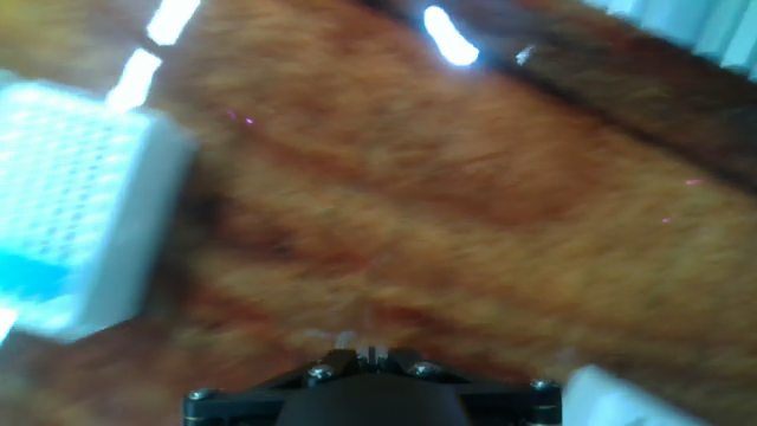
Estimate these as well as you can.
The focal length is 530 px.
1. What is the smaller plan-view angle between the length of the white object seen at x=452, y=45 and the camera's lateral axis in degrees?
about 50°
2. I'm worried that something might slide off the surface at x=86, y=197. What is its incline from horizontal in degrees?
about 2°
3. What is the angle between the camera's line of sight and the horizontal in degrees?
about 87°
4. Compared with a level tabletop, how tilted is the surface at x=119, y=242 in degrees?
about 88°
